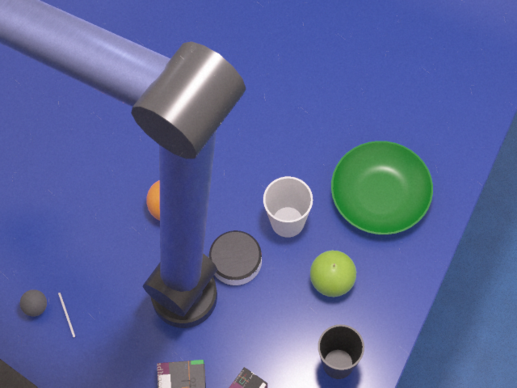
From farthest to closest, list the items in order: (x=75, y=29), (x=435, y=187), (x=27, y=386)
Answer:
(x=435, y=187) → (x=27, y=386) → (x=75, y=29)

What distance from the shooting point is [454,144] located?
6.673 ft

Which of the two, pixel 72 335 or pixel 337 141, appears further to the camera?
pixel 337 141

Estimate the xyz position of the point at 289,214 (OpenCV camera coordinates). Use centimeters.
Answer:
(5.2, 3.4, 198.5)

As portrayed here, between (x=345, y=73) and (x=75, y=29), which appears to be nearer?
(x=75, y=29)

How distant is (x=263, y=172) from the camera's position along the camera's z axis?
2020mm

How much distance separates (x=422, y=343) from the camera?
8.427 ft

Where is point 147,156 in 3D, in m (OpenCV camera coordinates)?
(-0.189, -0.064, 2.035)

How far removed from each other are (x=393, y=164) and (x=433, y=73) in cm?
19.3

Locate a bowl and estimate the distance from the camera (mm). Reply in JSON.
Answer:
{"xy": [382, 187], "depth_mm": 2001}

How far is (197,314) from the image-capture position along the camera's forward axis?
74.36 inches

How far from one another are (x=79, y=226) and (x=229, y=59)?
39.8cm

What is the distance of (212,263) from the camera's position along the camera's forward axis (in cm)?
183.4

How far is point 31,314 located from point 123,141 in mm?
341

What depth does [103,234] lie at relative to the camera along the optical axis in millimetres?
1982

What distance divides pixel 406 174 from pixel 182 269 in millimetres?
495

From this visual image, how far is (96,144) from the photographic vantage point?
6.713 feet

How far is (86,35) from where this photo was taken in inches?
49.23
